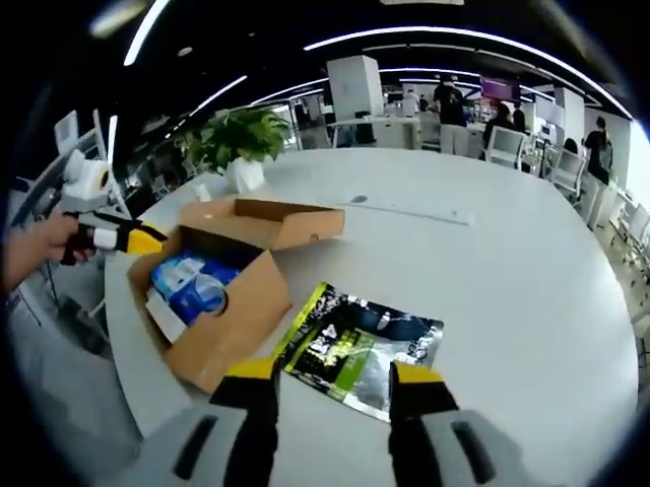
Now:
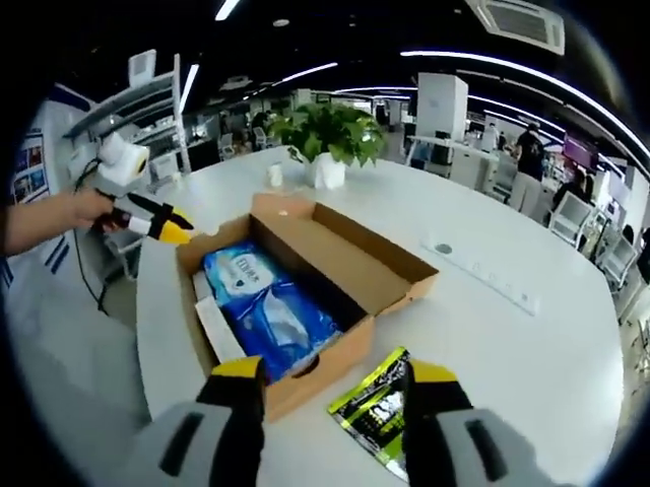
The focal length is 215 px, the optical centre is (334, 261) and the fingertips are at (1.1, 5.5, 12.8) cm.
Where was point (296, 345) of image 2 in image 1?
[216, 298]
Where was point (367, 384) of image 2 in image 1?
[299, 324]
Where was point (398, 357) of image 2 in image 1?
[323, 293]
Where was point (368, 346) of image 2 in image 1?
[284, 286]
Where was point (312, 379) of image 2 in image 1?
[235, 323]
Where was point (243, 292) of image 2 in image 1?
[183, 285]
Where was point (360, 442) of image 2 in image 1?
[307, 382]
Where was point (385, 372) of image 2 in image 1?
[314, 309]
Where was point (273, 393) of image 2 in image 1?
[194, 335]
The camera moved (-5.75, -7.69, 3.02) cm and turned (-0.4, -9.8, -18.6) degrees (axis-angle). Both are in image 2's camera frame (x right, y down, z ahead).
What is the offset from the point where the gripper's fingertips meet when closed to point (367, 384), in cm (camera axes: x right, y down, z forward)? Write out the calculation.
Match in image 1: (299, 324)
Lens distortion: too large to triangulate
Depth ≈ 21.0 cm
Right of the camera ≈ 3.7 cm
Down from the camera ≈ 13.7 cm
From the fingertips = (right, down, depth) - fingertips = (3.7, 13.7, 21.0) - (1.1, 5.5, 12.8) = (2.6, 8.2, 8.2) cm
If I closed now, would that point be between the fingertips? no
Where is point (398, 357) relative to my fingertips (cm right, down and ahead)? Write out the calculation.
Match in image 1: (323, 293)
Lens distortion: too large to triangulate
Depth ≈ 22.9 cm
Right of the camera ≈ 7.7 cm
Down from the camera ≈ 11.5 cm
From the fingertips = (right, down, depth) - fingertips = (7.7, 11.5, 22.9) - (1.1, 5.5, 12.8) = (6.6, 6.0, 10.1) cm
If I closed now, would that point be between the fingertips? no
